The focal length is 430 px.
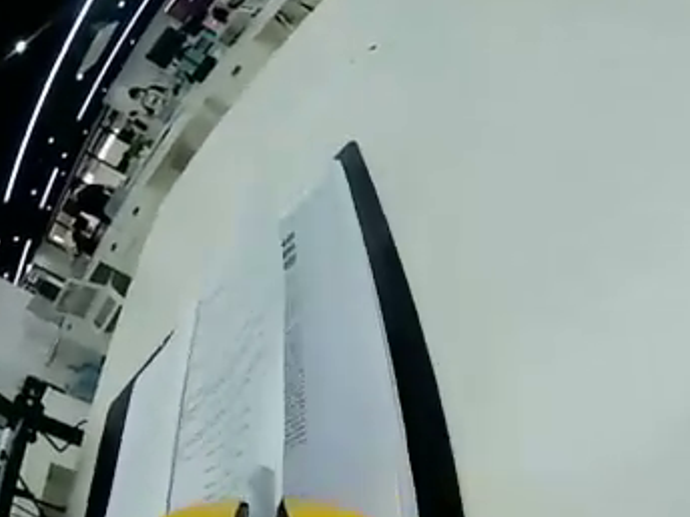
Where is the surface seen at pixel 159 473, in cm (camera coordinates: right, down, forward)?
(-13.8, 16.6, 27.2)

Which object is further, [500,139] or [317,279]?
[317,279]

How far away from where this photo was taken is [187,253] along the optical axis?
0.570 meters

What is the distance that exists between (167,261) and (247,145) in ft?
0.760

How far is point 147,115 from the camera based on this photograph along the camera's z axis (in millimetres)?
5409

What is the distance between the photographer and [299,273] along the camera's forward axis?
269 mm

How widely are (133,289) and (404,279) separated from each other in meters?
0.772

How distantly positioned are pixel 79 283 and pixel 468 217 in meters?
3.392

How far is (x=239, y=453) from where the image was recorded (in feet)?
0.682

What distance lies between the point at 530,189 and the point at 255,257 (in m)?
0.230

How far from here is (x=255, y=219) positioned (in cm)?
40.7

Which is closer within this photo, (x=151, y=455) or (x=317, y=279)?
(x=317, y=279)

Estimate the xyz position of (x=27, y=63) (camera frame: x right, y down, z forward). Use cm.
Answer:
(-331.0, -239.0, 337.4)

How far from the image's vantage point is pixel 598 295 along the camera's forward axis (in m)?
0.124

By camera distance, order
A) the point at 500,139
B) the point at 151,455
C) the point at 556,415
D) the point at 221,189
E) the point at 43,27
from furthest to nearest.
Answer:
the point at 43,27 → the point at 221,189 → the point at 151,455 → the point at 500,139 → the point at 556,415

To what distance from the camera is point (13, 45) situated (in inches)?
115.92

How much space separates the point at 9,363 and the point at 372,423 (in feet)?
15.417

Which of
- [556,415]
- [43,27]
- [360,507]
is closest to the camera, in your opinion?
[556,415]

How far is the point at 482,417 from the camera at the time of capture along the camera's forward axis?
134 mm

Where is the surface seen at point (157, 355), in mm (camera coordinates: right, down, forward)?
(-211, 108, 436)

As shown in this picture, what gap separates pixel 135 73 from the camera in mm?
5192

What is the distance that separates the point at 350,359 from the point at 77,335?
3664 mm

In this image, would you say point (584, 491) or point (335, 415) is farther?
point (335, 415)
